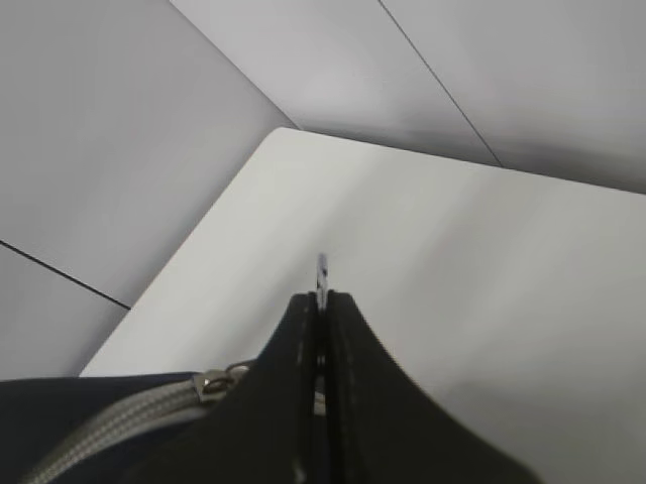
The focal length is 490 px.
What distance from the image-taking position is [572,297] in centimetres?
28.3

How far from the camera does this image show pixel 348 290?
42.9cm

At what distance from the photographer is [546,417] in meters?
0.251

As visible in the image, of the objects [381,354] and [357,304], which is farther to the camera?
[357,304]

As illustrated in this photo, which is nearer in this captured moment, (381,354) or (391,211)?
(381,354)

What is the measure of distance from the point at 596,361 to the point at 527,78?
0.626 feet

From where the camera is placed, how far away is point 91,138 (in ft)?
2.182

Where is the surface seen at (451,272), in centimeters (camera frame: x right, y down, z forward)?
(9.1, 3.6, 35.9)

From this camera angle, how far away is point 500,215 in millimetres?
359

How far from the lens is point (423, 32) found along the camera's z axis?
0.370m

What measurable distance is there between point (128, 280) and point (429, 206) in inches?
20.19

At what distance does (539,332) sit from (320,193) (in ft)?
1.057

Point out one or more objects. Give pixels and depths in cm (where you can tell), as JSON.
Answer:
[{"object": "slider", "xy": [214, 383]}, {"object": "grey wall", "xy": [121, 131], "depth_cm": 68.3}]

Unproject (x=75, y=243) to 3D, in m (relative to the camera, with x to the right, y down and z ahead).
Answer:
(-0.347, 0.028, 0.692)

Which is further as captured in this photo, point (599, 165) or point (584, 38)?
point (599, 165)

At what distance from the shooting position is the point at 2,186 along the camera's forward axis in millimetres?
626

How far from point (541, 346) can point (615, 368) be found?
0.132ft

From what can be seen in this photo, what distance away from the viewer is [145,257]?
2.457 ft
